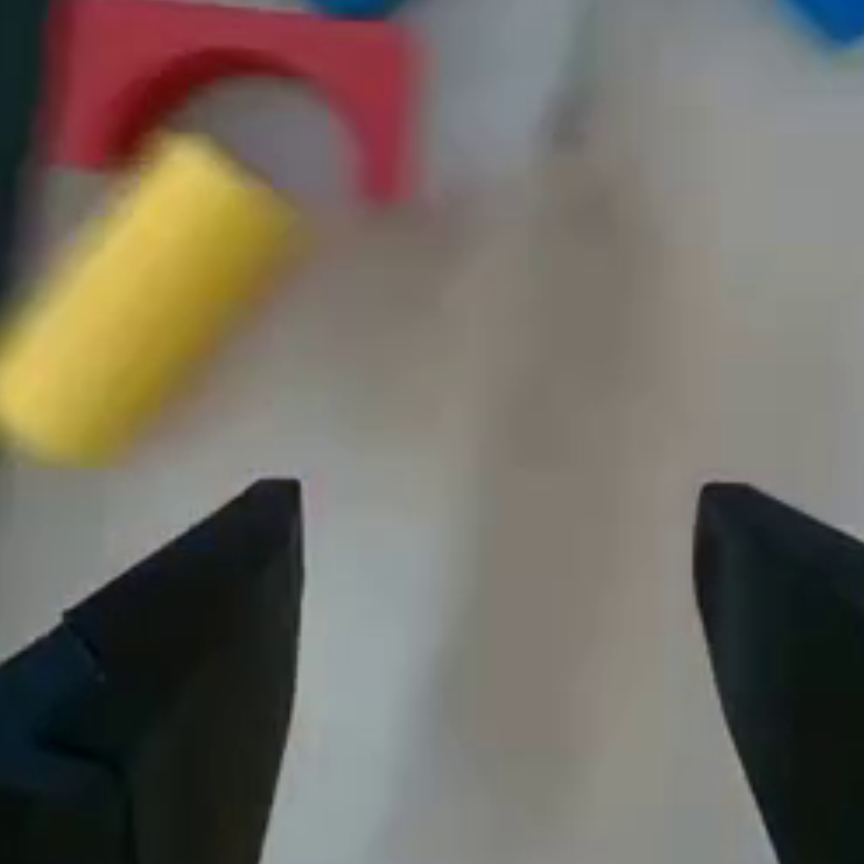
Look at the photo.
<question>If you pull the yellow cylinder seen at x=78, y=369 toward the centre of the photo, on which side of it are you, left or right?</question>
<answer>Right.</answer>
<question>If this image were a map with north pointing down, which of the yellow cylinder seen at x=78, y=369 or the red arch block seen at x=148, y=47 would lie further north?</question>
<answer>The yellow cylinder.</answer>
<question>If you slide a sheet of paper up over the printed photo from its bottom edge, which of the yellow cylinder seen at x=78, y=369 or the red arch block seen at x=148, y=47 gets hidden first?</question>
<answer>The yellow cylinder.</answer>
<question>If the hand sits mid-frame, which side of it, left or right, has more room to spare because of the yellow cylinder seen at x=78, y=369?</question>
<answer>Right.</answer>
